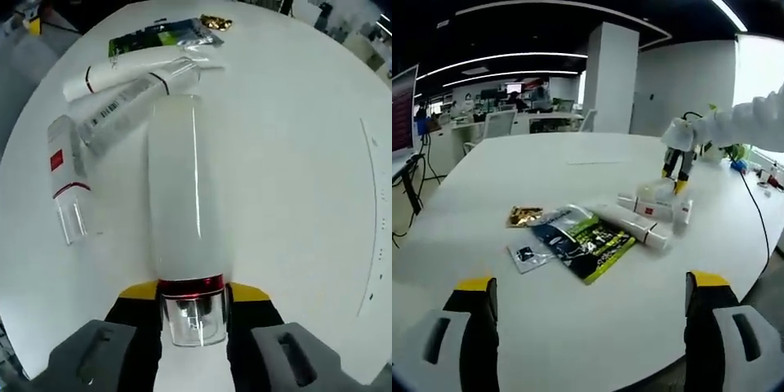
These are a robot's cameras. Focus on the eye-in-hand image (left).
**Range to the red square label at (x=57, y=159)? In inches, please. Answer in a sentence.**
The distance between the lens and the red square label at (x=57, y=159) is 4.2 in.

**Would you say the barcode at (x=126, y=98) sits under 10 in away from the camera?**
yes

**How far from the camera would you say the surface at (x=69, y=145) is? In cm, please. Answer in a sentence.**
The distance between the lens and the surface at (x=69, y=145) is 11.5 cm.

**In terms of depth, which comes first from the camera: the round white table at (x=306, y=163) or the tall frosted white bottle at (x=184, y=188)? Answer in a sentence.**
Between the round white table at (x=306, y=163) and the tall frosted white bottle at (x=184, y=188), the one more in the foreground is the tall frosted white bottle.

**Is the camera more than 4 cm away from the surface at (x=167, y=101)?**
yes

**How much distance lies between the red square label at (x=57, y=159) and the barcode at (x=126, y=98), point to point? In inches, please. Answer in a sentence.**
The distance separating the red square label at (x=57, y=159) and the barcode at (x=126, y=98) is roughly 3.0 in.

